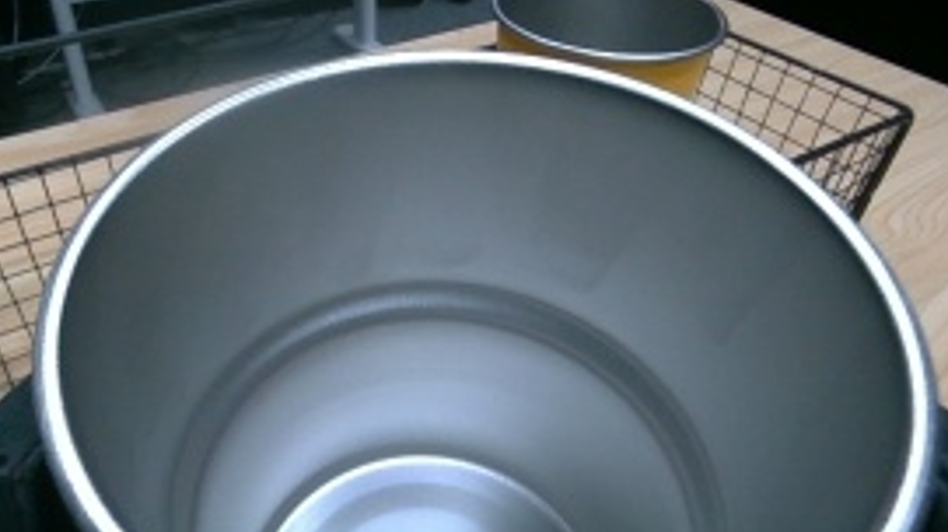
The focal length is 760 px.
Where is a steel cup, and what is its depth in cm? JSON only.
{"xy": [484, 411], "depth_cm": 10.9}
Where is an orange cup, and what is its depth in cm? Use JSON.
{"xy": [610, 22], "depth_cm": 31.8}
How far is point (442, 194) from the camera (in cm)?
9.4
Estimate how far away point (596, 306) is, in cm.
9.5
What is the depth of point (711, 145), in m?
0.08
